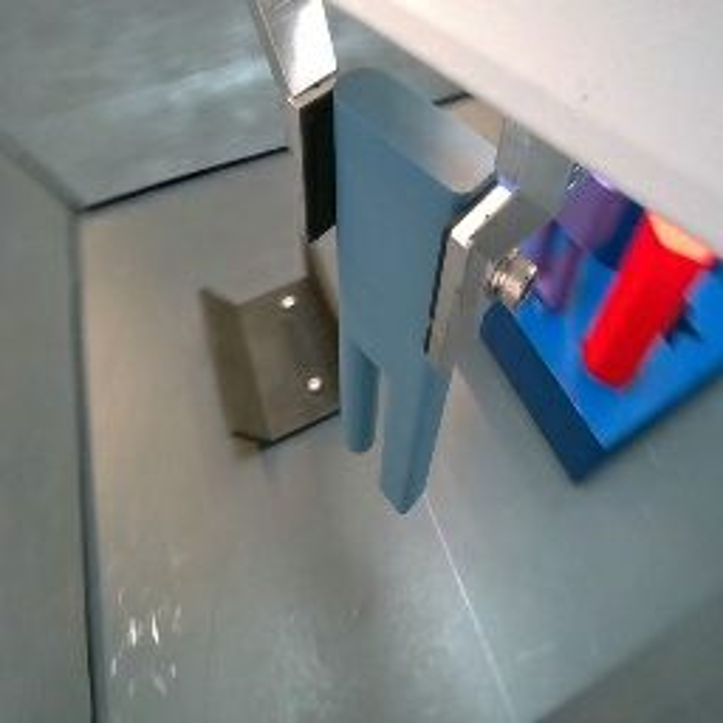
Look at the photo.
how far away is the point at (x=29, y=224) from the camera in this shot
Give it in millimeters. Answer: Approximately 434 mm
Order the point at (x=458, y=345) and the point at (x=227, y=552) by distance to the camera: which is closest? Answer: The point at (x=458, y=345)
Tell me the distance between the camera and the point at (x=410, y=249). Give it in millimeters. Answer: Approximately 134 mm
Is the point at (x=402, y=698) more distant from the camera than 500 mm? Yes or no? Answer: No
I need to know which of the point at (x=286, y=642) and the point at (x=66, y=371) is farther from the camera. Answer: The point at (x=66, y=371)
